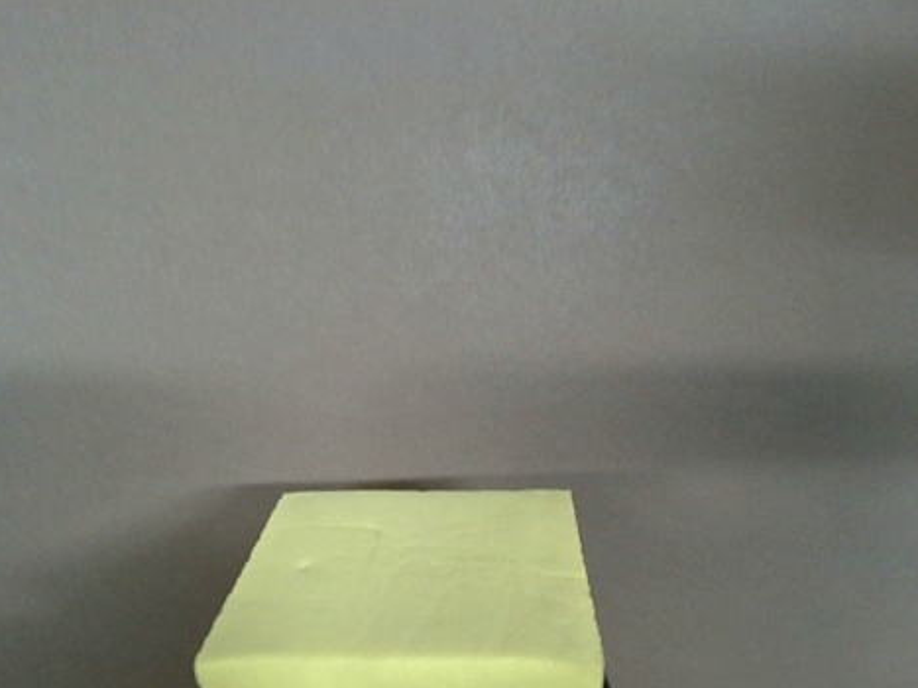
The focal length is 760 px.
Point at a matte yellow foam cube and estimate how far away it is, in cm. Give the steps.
Location: (398, 665)
Edge pixels: (201, 684), (600, 684)
Span in pixels = 600 − 201 = 399 px
Physical span ≈ 6.2 cm
Distance = focal length × physical span ÷ span in pixels = 760 × 6.2 ÷ 399 = 11.8 cm
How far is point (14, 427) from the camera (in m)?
0.186
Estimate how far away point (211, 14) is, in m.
0.183
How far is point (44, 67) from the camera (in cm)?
17.7
